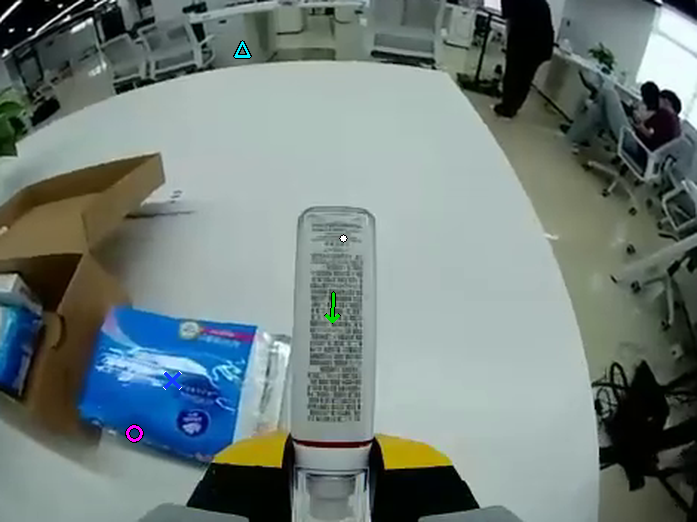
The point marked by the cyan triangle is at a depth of 91.7 inches.
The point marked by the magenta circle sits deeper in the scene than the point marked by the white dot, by 1.9 inches.
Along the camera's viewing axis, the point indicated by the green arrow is 3.7 inches out.
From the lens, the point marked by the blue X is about 6.4 inches away.
